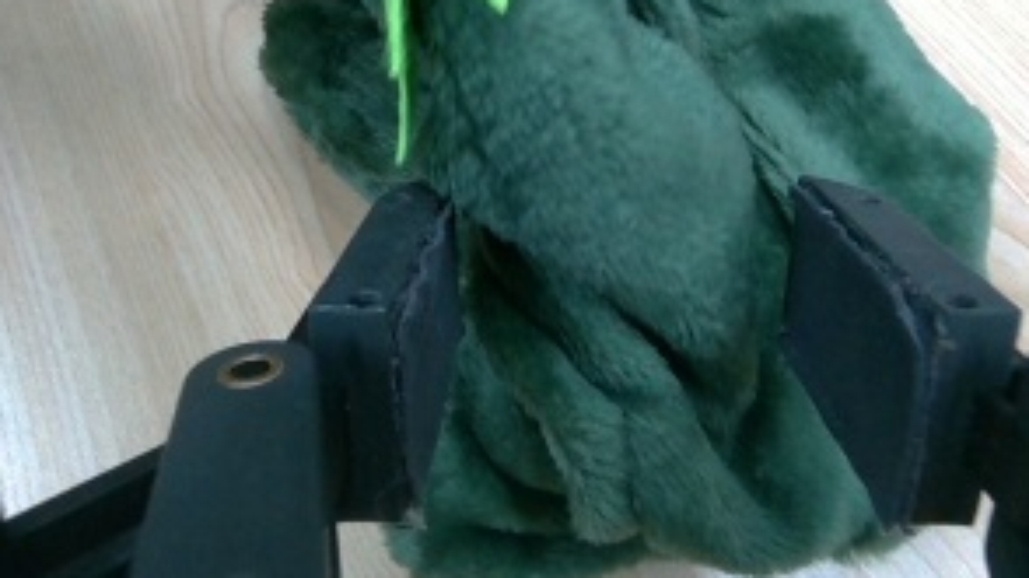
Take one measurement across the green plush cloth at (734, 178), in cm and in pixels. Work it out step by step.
Actual size ≈ 11.8 cm
Endpoints: (355, 178), (992, 178)
Apparent size = 992 - 355 = 637 px
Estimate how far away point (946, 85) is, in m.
0.139
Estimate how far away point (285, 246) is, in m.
0.174
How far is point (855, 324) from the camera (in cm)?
8.0
